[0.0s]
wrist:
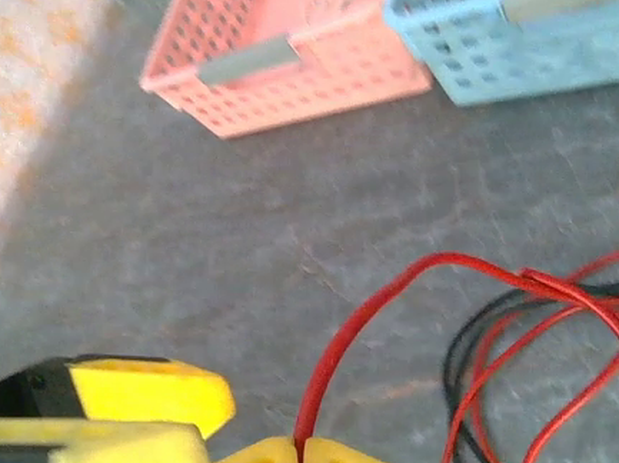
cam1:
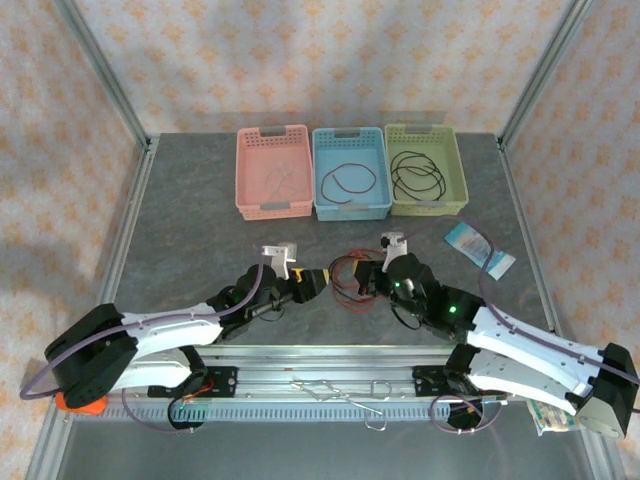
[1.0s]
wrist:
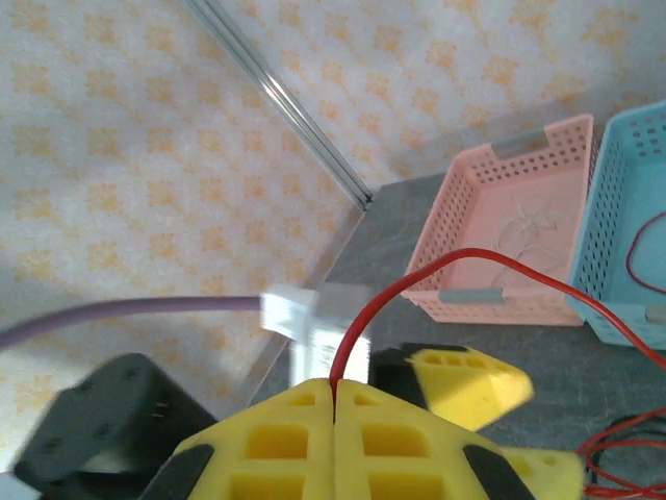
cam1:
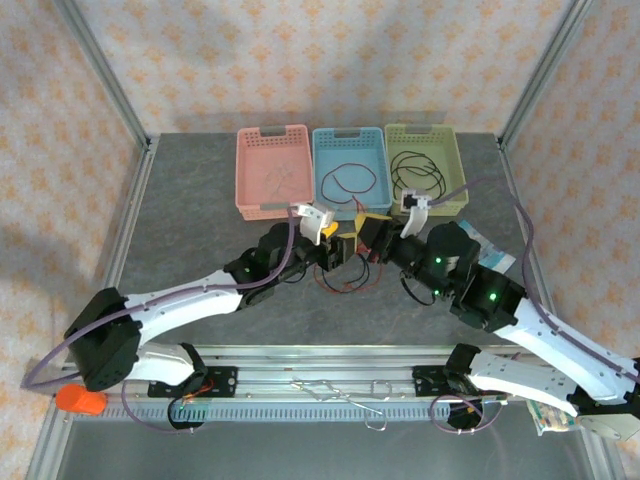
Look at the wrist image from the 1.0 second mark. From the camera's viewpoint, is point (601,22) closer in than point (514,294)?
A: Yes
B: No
B

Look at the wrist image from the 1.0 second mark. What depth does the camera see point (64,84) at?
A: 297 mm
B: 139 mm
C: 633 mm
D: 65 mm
C

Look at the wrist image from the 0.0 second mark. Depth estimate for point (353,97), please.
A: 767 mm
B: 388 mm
B

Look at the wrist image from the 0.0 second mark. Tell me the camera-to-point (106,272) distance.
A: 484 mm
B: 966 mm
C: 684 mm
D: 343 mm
A

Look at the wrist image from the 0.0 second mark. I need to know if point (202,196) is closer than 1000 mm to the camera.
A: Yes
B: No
A

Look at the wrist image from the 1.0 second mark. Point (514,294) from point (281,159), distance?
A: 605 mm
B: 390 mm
A

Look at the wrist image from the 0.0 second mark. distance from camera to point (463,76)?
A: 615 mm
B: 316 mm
B

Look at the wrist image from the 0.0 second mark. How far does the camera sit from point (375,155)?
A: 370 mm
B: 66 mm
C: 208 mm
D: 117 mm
A

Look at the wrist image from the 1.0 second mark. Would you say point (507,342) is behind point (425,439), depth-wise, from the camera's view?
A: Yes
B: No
A

